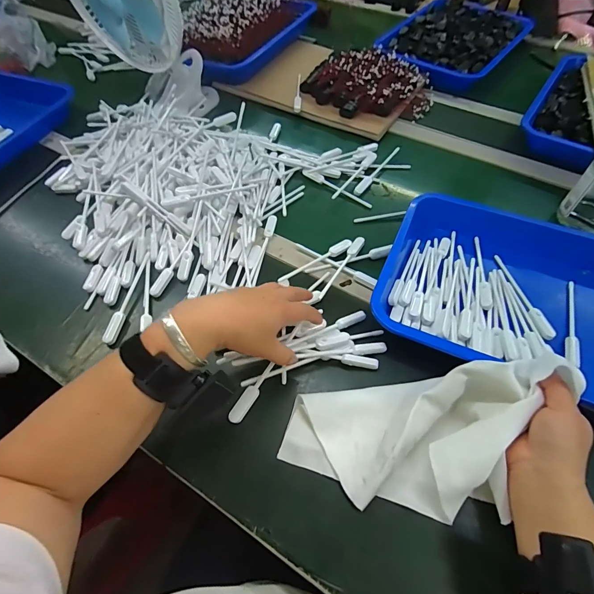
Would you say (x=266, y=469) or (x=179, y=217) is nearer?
(x=266, y=469)

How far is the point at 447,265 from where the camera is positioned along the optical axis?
1.611ft

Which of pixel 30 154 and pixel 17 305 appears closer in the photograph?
pixel 17 305

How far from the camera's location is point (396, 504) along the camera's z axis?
0.340 meters

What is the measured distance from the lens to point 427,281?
0.472 m

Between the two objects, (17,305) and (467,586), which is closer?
(467,586)

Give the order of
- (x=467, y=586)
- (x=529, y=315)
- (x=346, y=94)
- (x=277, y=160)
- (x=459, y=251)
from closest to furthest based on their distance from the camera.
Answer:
(x=467, y=586), (x=529, y=315), (x=459, y=251), (x=277, y=160), (x=346, y=94)

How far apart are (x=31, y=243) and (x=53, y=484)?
1.420 feet

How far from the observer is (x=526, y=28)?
85.6cm

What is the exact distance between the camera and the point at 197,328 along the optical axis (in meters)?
0.298

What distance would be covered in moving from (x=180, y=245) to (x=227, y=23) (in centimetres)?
59.5

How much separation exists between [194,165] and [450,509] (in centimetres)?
58.8

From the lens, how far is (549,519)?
27.6cm

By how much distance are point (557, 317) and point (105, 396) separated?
0.525 meters

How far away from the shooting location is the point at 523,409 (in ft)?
1.054

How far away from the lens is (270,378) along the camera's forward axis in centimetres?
41.3

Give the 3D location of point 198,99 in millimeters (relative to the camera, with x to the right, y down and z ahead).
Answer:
(-199, -400, 731)

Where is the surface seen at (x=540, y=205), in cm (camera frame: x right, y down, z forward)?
(41.4, -15.3, 58.7)

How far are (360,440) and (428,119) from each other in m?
0.659

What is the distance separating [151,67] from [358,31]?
0.626m

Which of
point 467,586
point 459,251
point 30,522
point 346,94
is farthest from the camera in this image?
point 346,94

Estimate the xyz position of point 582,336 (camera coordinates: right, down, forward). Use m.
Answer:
(0.357, 0.049, 0.426)

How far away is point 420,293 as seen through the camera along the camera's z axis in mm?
451
